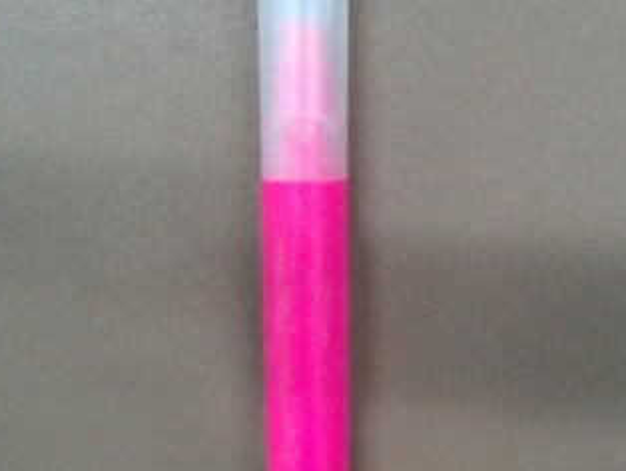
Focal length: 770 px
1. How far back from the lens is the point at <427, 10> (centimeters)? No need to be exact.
13cm
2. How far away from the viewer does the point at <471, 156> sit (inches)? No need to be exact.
5in
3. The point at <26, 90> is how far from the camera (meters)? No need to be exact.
0.15m
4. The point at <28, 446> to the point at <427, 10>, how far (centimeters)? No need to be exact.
11cm
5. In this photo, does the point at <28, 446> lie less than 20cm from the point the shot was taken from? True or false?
True
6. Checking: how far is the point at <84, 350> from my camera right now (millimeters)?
152mm
